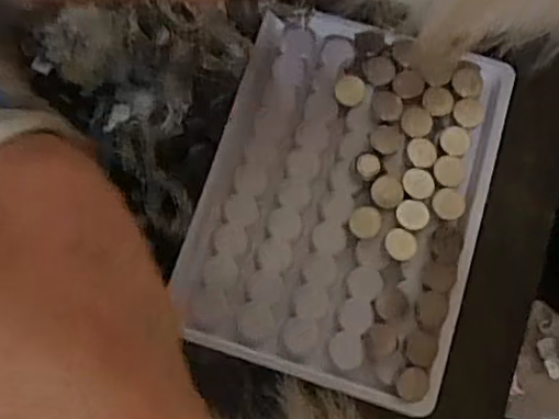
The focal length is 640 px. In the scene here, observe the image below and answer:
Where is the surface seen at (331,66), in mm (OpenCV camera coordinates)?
(19, -53, 239)

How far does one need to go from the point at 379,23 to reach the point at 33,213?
0.159 meters

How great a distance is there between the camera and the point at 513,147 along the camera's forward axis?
9.89 inches

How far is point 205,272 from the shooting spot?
0.214 meters

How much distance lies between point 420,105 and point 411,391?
0.324ft

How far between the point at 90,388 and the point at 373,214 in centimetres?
12.4

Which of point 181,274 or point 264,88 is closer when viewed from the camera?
point 181,274

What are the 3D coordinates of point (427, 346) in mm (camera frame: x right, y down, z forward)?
(48, 45, 209)

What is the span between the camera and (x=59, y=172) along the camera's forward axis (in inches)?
5.14

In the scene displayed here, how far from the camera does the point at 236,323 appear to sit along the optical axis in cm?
21.1

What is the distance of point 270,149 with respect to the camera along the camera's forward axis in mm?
229

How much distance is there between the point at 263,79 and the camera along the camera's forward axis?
0.237 meters

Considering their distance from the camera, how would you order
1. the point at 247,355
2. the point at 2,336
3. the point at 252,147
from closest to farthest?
the point at 2,336 → the point at 247,355 → the point at 252,147

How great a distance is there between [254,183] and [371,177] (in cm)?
4.1

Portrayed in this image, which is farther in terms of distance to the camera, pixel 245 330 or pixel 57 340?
pixel 245 330

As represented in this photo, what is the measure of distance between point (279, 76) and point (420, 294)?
9.4cm

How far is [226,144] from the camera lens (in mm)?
228

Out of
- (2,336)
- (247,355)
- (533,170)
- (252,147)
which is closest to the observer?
(2,336)

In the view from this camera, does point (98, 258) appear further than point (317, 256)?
No

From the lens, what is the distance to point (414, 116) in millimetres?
229

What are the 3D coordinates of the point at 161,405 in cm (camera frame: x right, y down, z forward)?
(-2.5, 4.1, 13.2)

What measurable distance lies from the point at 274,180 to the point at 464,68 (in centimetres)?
8.0

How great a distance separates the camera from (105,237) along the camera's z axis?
0.132 meters
